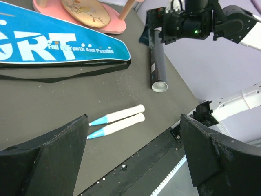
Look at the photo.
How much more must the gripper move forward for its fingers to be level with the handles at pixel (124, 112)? approximately 8.2 inches
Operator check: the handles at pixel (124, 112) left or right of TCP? left
